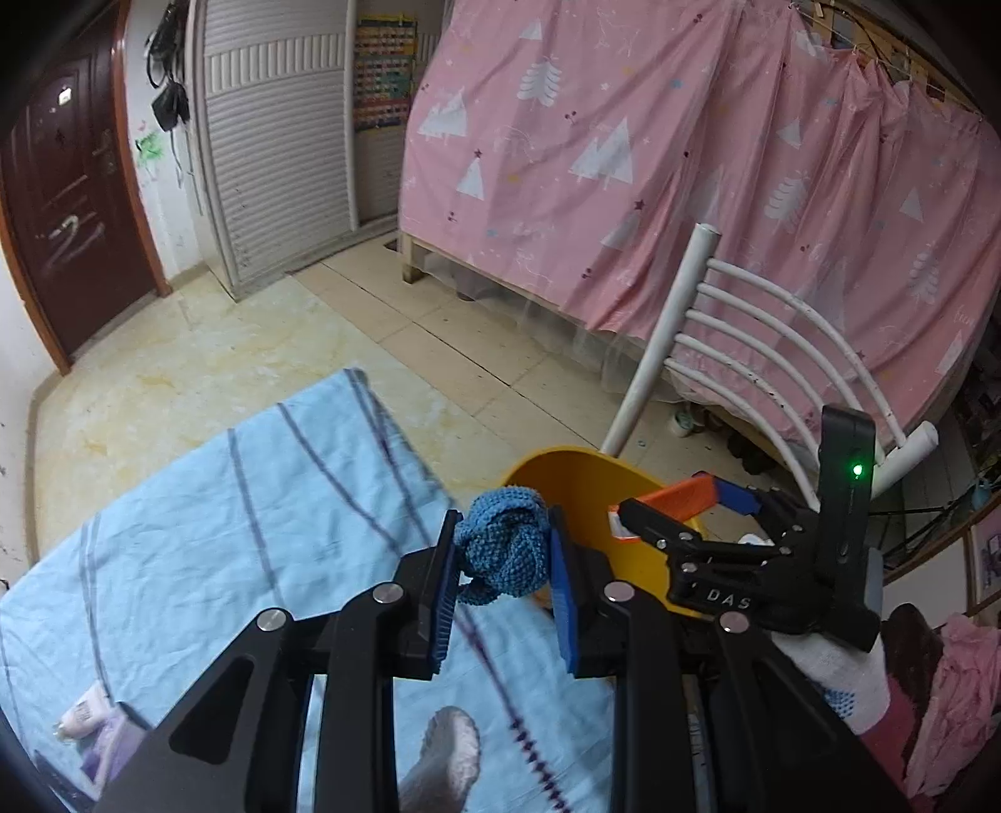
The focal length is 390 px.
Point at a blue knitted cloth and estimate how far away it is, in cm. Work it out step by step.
Pixel: (502, 540)
Edges: (498, 488), (506, 594)
Size in pixels = √((506 − 498)² + (594 − 488)²) = 106 px
Physical size ≈ 3.0 cm
Depth = focal length × physical size ÷ size in pixels = 390 × 3.0 ÷ 106 = 11.0 cm
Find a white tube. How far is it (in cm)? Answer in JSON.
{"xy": [704, 238], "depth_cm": 34.0}
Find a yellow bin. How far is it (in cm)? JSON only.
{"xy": [582, 481], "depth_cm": 41.4}
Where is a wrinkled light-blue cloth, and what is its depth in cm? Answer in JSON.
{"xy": [300, 509], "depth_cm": 19.5}
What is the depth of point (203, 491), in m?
0.187
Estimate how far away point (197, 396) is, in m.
1.117
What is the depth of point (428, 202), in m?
1.262
